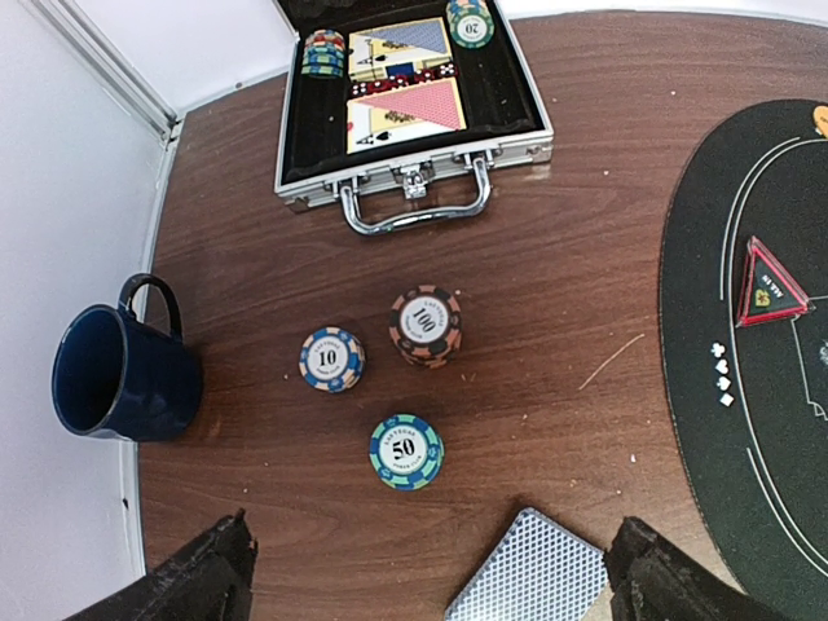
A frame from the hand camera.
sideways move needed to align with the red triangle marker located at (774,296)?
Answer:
Right by 23.5 centimeters.
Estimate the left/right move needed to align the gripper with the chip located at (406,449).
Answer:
Left by 1.3 centimeters.
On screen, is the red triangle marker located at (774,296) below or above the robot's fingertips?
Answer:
Above.
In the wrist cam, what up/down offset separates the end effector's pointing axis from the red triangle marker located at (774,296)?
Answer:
Up by 0.8 centimeters.
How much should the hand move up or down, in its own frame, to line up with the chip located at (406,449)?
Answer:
Down by 7.6 centimeters.
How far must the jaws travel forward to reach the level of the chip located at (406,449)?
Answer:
12.5 centimeters.
